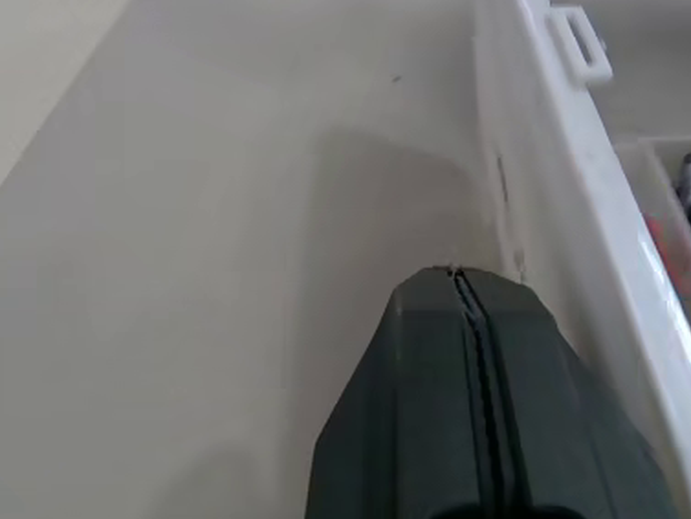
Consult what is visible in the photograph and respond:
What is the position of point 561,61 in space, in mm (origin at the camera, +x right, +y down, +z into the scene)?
(39, -36, 129)

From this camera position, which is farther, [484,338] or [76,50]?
[76,50]

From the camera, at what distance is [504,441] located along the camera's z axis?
0.06 m

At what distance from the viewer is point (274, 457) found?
0.19 metres

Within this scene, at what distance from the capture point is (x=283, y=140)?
30.3cm

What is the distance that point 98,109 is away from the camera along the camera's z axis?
13.37 inches

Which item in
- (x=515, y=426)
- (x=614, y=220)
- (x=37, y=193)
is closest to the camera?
(x=515, y=426)

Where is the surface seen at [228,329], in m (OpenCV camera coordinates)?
(-0.036, 0.022, 0.229)

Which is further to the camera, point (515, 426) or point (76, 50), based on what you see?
point (76, 50)

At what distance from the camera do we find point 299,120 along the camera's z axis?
1.021 ft

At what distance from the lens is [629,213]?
0.325 ft

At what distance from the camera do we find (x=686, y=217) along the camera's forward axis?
21.5cm

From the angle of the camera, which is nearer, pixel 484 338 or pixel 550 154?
pixel 484 338

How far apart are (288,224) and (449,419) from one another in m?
0.20

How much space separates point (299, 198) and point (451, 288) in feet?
0.64

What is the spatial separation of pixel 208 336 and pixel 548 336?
0.550 feet

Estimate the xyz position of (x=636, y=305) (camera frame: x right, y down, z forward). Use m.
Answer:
(0.036, 0.006, 0.086)

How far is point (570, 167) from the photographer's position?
0.11 meters

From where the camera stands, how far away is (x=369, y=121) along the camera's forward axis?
0.30 metres

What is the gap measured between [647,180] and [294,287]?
0.399ft

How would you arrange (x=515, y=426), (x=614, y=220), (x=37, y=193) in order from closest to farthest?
1. (x=515, y=426)
2. (x=614, y=220)
3. (x=37, y=193)

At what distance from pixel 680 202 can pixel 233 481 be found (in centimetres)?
15.8
